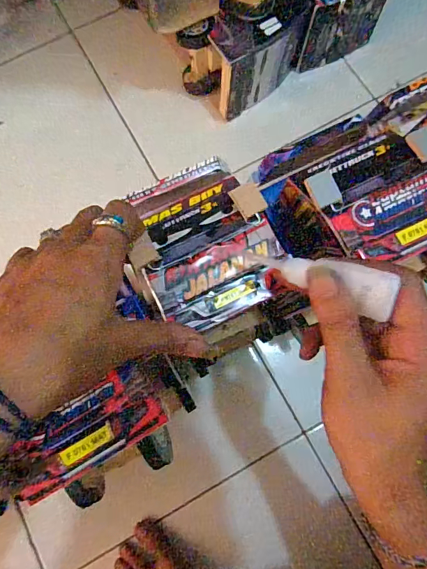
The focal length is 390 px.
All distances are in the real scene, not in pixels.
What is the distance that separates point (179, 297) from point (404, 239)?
0.162m

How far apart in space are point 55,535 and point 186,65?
74.7cm

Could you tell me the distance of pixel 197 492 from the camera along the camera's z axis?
22.19 inches

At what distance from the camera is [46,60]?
27.33 inches

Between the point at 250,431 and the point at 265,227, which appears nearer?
the point at 265,227

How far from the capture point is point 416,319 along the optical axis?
0.221 metres

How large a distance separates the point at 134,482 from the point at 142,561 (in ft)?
0.305

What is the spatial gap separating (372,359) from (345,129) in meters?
0.229

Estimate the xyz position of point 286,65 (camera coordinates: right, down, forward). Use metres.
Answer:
(0.118, -0.356, 0.623)

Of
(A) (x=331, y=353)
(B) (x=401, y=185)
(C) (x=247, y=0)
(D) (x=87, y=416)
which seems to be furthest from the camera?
(C) (x=247, y=0)

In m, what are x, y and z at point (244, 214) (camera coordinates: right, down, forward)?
(0.023, -0.052, 0.285)

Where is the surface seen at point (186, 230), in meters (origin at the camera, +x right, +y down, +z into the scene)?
(-0.021, -0.041, 0.295)

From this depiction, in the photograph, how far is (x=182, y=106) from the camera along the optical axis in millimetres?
644

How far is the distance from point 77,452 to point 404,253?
10.02 inches

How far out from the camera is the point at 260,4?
1.707 ft

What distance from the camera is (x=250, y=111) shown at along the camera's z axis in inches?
25.60

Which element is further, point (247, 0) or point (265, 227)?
point (247, 0)

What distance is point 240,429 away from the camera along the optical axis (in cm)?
57.8

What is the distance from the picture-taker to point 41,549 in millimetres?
544

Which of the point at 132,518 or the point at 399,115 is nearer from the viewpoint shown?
the point at 399,115

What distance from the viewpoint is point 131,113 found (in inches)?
25.79

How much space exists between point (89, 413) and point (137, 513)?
14.43 inches

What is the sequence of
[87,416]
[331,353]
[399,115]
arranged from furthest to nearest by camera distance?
[399,115] → [87,416] → [331,353]
